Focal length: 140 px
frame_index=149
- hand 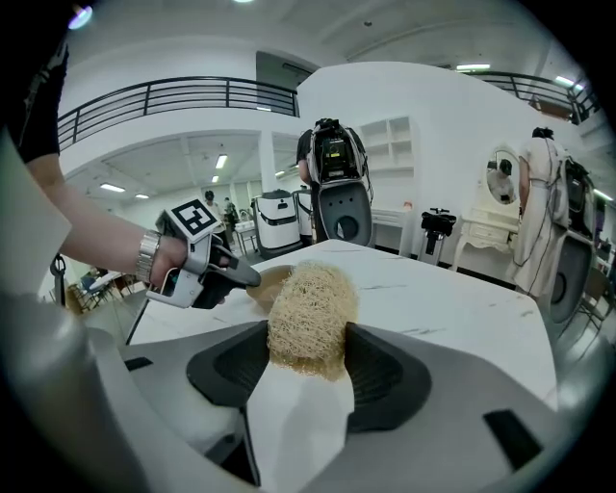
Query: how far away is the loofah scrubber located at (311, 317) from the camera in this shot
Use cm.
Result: 8.8 cm
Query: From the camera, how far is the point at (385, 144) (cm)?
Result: 151.0 cm
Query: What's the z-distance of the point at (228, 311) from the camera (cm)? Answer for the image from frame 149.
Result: 26.1 cm
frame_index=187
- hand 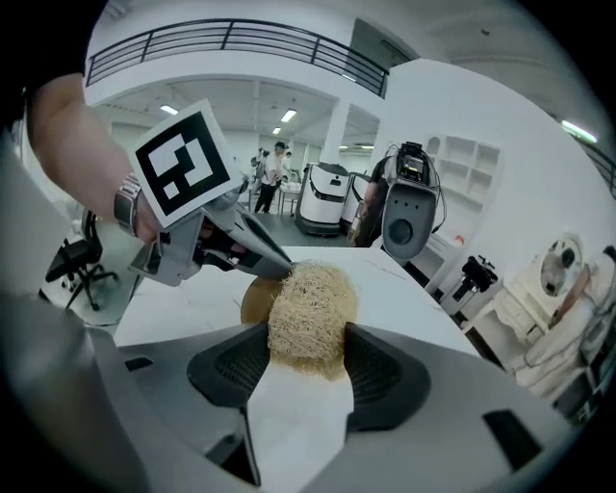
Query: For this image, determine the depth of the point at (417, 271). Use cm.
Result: 187.0 cm
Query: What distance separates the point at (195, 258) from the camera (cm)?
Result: 12.4 cm
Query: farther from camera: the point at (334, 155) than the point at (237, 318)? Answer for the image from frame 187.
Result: Yes
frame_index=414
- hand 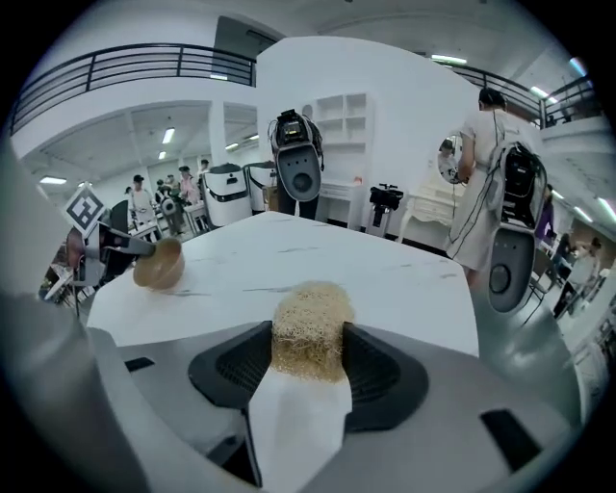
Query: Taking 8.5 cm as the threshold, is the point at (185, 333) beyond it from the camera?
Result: Yes
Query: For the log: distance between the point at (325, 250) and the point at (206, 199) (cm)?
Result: 225.6 cm
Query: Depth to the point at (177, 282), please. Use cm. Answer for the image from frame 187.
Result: 11.9 cm
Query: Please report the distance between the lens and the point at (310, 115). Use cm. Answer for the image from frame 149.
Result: 240.1 cm
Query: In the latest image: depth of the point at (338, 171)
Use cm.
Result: 192.3 cm
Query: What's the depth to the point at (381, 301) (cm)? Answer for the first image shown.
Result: 24.7 cm
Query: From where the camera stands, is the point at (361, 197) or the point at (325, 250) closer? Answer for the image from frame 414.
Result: The point at (325, 250)
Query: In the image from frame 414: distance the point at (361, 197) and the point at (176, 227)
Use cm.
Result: 415.6 cm
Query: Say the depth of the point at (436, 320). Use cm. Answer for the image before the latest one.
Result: 26.5 cm
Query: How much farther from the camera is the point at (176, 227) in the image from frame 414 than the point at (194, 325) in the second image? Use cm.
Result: 272.1 cm
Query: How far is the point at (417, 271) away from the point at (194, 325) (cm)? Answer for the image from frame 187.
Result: 248.9 cm
